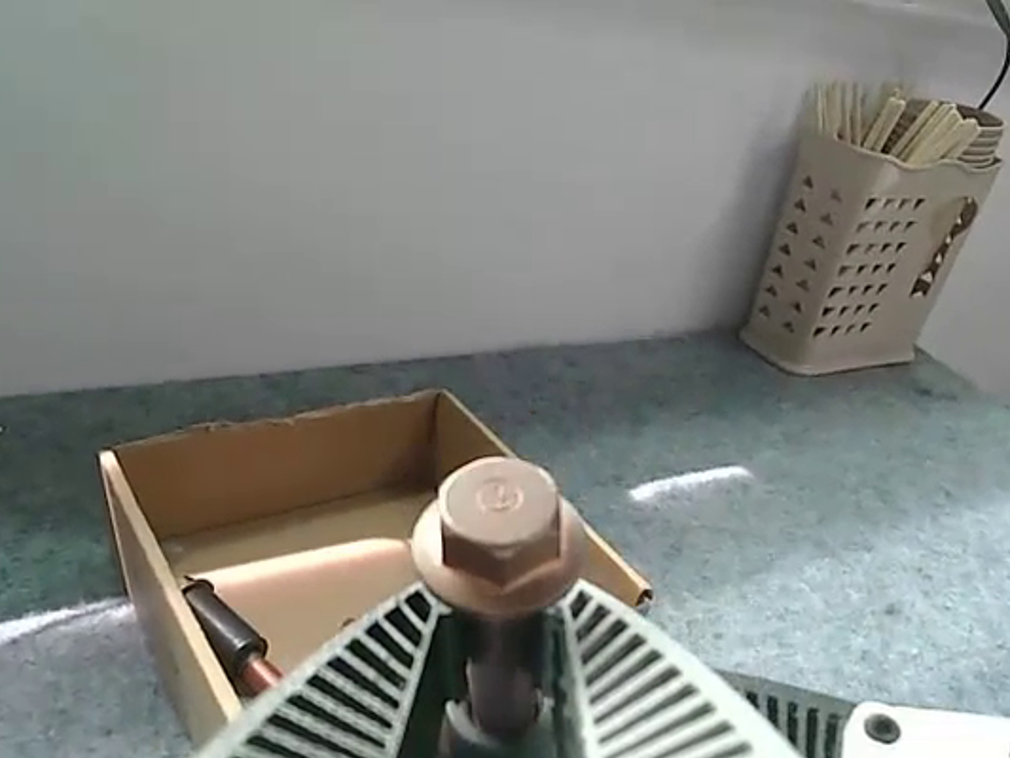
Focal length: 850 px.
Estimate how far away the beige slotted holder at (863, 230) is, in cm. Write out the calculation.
True span ≈ 15.5 cm
Opposite edges: (832, 372), (897, 162)
Span in pixels = √((897 − 832)² + (372 − 162)²) = 220 px
Depth = focal length × true span ÷ span in pixels = 850 × 15.5 ÷ 220 = 59.9 cm
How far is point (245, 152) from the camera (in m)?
0.418
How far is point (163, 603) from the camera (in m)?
0.271
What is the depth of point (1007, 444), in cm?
59.2
